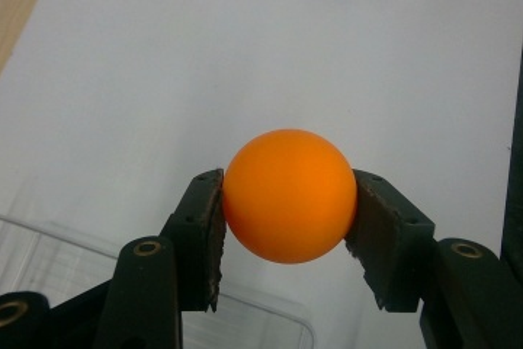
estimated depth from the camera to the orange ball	7.5 centimeters.
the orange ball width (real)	3.4 centimeters.
